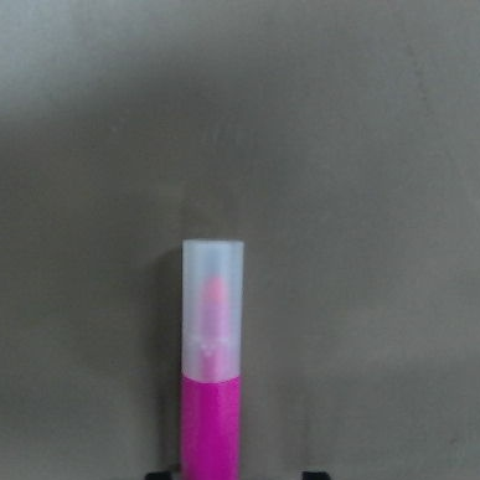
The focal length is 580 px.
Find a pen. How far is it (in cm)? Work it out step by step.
Pixel: (211, 261)
Endpoints: (181, 417), (238, 417)
Apparent size = 238 - 181 = 57 px
Real size: about 1.5 cm
Distance = focal length * real size / apparent size = 580 * 1.5 / 57 = 15.3 cm
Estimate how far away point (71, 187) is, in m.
0.153
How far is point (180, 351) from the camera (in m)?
0.161
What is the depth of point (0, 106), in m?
0.150
